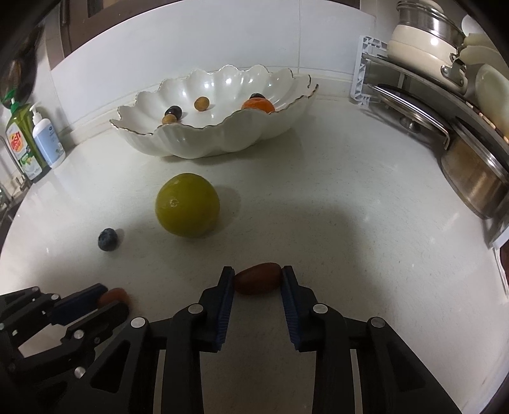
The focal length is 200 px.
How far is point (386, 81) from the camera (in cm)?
29.6
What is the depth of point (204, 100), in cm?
27.7
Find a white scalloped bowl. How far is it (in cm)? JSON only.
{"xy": [203, 140], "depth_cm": 15.8}
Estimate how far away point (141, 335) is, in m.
0.058
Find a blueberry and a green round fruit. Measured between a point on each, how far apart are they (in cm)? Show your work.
Blueberry: at (108, 239), depth ≈ 13.9 cm
Green round fruit: at (187, 204), depth ≈ 12.4 cm
Difference across the image ≈ 9.3 cm
Depth difference = 13.9 - 12.4 = 1.5 cm
Distance = sqrt(difference across the image^2 + depth difference^2) = sqrt(9.3^2 + 1.5^2) = 9.4 cm
